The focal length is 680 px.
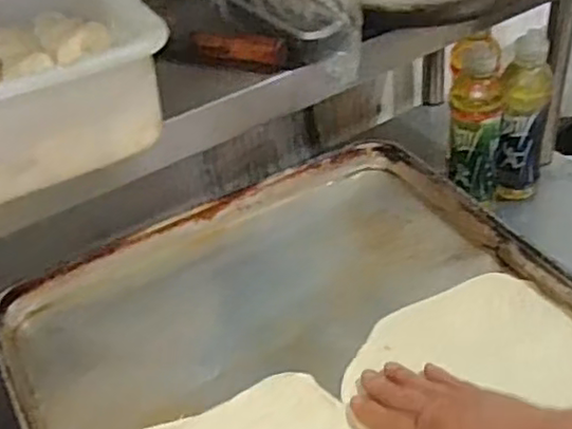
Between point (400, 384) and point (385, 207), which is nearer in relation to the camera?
point (400, 384)

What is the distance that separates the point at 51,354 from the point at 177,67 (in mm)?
294

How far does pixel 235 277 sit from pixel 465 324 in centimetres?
20.9

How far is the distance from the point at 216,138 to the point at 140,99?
13.0 cm

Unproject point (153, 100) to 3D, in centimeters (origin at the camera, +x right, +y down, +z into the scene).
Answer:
(-10.2, -8.7, 58.1)

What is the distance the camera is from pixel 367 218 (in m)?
0.652

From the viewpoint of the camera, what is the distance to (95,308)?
606 mm

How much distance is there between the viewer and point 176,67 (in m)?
0.695

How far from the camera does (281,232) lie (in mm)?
645

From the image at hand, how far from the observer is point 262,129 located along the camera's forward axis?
1.062 metres

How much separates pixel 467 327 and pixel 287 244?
189 millimetres

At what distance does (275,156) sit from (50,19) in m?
0.456

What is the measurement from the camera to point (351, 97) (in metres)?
1.174

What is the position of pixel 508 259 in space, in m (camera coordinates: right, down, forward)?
(0.191, 0.038, 0.569)

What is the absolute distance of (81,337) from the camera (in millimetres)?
580

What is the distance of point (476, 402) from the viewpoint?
40.6 cm

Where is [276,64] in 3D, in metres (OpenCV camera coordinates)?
(-0.006, -0.139, 0.683)

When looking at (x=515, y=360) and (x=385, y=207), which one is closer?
(x=515, y=360)

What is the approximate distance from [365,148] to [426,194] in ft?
0.287

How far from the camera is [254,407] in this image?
0.491 meters

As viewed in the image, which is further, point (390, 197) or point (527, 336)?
point (390, 197)
